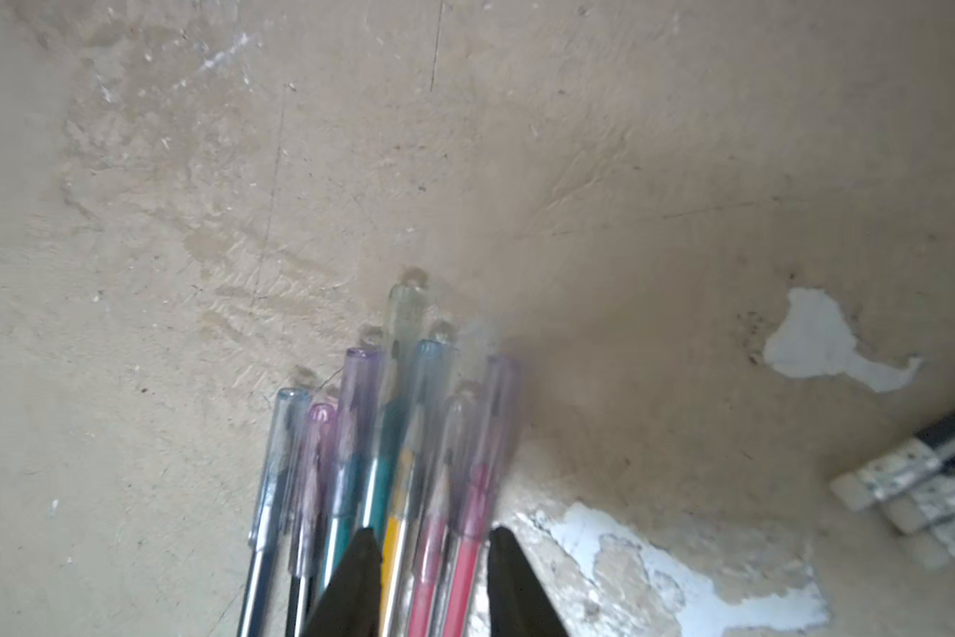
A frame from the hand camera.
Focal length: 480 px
Q1. Could you tell me the side and height adjustment to line the gripper up with the pencils at column 462, row 591? (Unit: centimeters) Leave out the unit. Use signs: + is right and down.
A1. (+0.8, +4.3)

Q2. Project the fingertip-to-pencils at column 462, row 591 vector onto the approach axis: how long is it? (Unit: centimeters) Leave out the unit.
A2. 2.1

